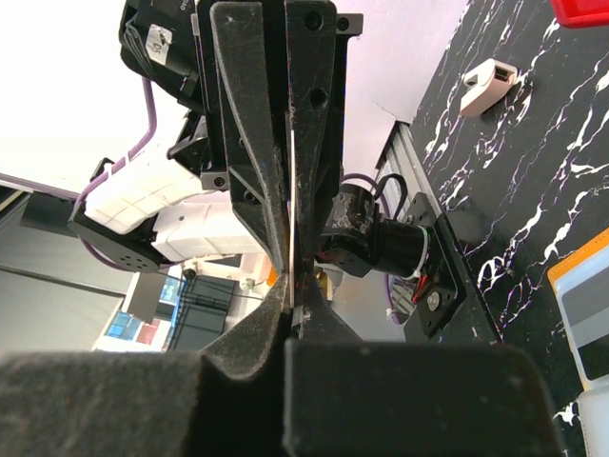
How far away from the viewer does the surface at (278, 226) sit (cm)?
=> Roughly 16.8 cm
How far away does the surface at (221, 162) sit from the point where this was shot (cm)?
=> Roughly 22.6 cm
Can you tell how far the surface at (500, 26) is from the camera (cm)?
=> Roughly 44.9 cm
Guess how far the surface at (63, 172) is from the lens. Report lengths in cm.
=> Roughly 74.3 cm
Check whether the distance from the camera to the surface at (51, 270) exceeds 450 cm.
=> Nope
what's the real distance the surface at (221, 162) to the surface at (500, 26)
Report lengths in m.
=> Roughly 0.392 m
